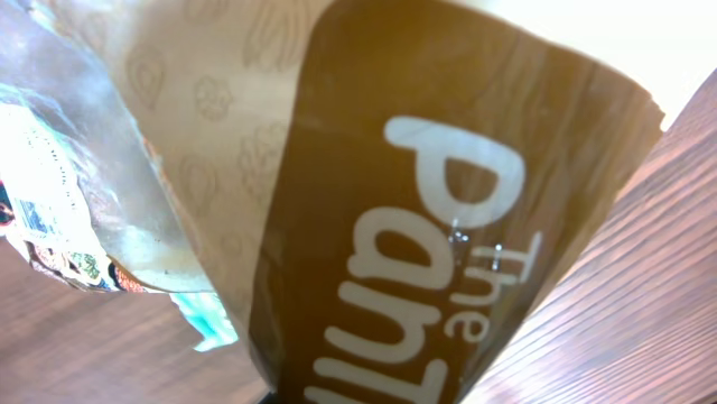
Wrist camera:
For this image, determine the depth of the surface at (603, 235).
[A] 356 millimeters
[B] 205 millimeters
[B]
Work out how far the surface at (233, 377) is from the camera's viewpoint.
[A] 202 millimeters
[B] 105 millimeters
[A]
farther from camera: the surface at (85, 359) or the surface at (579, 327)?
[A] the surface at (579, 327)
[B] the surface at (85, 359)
[A]
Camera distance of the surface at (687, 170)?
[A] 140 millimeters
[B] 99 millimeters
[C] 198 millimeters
[C]
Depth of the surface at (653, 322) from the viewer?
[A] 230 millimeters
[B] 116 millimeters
[A]
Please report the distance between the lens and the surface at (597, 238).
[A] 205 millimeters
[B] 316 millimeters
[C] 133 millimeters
[A]
